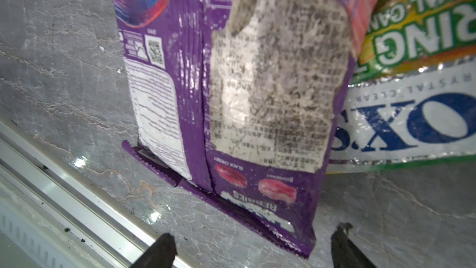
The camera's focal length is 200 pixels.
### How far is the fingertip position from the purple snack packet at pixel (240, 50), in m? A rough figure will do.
0.08 metres

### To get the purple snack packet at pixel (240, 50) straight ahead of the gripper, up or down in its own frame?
up

